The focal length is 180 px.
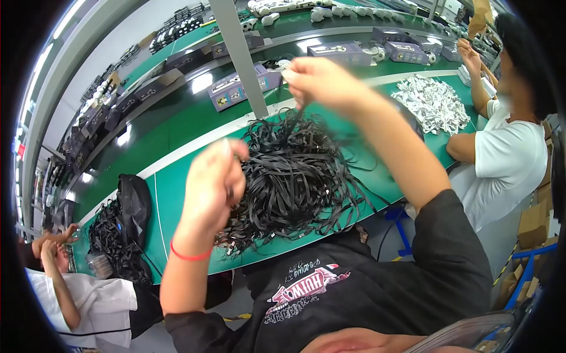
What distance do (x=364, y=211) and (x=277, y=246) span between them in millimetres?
215

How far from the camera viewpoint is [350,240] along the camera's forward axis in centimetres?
50.7

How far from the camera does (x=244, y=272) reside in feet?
1.873

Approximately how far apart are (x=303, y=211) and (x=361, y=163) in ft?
0.630

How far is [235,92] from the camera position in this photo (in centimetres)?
49.1

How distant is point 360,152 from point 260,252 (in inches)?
13.64

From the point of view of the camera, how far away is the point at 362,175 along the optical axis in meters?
0.415

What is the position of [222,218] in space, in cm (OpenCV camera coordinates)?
(-8.8, 5.3, 22.7)

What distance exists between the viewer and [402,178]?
0.907 feet

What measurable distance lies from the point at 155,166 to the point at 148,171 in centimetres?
3.6

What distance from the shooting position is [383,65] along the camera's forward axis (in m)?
0.568

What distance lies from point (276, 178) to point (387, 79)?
51.7 cm

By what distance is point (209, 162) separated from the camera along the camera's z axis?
20.7cm

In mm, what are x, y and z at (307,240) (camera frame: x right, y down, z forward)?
(42, 135, 379)

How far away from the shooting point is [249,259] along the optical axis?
37.5 centimetres

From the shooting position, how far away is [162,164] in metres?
0.468

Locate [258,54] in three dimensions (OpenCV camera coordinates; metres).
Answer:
(-0.201, -0.841, 1.008)
